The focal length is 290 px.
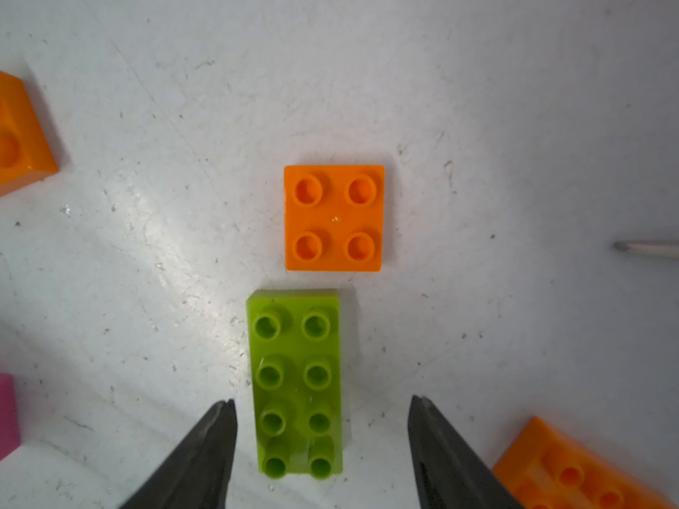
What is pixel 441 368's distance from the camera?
0.110 m

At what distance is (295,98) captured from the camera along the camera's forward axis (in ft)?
0.312

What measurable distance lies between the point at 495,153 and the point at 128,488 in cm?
18.7

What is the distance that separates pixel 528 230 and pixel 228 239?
10.6cm

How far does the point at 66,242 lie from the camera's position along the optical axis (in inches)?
3.86

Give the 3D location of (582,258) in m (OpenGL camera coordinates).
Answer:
(0.085, -0.001, -0.106)

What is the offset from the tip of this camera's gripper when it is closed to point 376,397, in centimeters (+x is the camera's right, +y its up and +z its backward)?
(2.0, -0.1, -1.6)

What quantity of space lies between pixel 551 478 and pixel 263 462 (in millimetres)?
101

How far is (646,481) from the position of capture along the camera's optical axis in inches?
4.69

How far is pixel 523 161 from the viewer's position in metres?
0.101

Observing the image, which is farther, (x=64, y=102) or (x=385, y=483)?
(x=385, y=483)

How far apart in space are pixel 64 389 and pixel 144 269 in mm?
58

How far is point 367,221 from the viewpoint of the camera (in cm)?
9.2

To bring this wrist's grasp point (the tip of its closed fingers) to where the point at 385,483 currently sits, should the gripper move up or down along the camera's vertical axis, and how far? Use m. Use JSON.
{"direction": "down", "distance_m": 0.035}

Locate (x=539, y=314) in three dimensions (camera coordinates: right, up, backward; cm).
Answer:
(7.2, -2.0, -10.9)

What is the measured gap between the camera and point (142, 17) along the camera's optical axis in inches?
3.53

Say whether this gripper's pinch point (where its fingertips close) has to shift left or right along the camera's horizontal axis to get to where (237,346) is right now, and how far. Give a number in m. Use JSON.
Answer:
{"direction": "left", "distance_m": 0.033}

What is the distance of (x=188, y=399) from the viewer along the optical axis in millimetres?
108

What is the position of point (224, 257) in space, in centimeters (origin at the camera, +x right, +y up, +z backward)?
(-4.2, -0.1, -10.1)

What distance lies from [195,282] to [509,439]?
0.435 ft

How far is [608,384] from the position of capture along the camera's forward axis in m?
0.113

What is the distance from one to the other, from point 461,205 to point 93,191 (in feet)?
0.428

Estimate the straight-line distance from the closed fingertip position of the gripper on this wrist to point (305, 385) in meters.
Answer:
0.011
